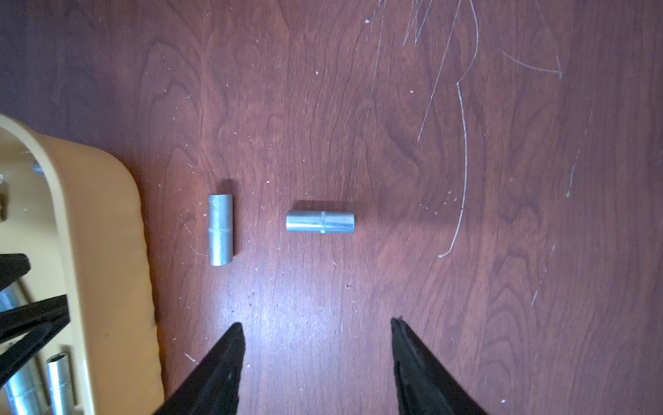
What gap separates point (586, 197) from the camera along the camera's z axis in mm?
158

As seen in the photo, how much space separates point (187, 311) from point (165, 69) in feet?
0.570

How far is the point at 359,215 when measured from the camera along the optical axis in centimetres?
17.0

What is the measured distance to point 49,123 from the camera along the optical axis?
0.597 feet

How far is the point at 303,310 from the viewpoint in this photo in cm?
17.8

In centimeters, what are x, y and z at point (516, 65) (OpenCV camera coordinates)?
(13.0, -8.7, 15.6)

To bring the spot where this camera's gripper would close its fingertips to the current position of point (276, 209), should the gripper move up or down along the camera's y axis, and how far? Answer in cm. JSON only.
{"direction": "up", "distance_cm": 4.8}

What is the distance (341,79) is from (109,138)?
7.20 inches

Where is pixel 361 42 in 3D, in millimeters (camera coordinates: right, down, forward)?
(27, -105, 162)

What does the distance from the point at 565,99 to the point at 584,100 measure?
1.2 centimetres

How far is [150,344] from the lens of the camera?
0.177m

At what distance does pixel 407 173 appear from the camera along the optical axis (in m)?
0.165

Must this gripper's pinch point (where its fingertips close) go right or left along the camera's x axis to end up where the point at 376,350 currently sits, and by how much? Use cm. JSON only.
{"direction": "right", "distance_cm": 4.0}

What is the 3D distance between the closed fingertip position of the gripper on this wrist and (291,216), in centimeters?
8.2

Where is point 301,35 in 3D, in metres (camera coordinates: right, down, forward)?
(-0.015, -0.111, 0.164)

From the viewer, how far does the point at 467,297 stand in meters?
0.168

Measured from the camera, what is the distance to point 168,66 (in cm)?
17.3

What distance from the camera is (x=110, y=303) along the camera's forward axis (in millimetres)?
141

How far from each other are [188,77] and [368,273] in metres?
0.190

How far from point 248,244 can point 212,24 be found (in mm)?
152

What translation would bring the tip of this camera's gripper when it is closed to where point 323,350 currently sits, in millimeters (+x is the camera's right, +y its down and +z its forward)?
(-1, 54, 84)

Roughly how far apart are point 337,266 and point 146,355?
0.503ft
